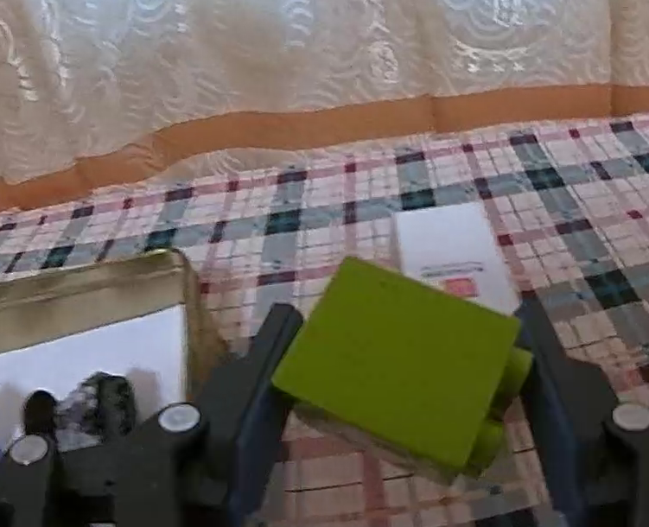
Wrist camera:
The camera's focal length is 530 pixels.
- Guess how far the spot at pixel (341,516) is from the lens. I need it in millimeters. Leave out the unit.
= 174
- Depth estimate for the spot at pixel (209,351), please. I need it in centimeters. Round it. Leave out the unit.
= 21
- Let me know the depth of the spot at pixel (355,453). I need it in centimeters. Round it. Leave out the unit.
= 20
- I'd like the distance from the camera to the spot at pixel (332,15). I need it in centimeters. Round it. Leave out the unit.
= 33
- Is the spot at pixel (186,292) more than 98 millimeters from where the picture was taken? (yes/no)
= Yes
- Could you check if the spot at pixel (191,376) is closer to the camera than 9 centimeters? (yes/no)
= No
